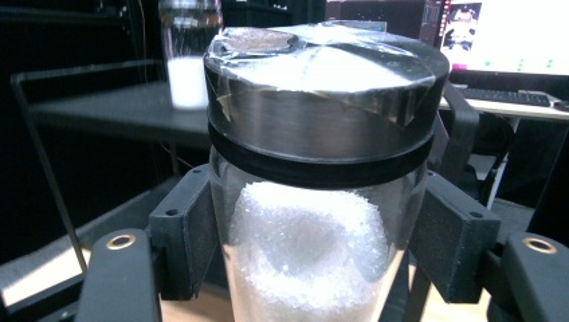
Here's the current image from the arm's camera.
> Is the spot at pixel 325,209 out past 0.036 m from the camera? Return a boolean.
true
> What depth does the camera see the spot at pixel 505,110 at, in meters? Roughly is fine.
It's roughly 1.17 m from the lens.
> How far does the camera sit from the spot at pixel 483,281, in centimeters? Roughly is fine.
Estimated at 7 cm.
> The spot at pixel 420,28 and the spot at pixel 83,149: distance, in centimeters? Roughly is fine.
Around 185 cm.
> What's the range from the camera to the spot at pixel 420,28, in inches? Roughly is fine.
Somewhere near 66 in.
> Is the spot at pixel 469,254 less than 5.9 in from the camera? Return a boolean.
true
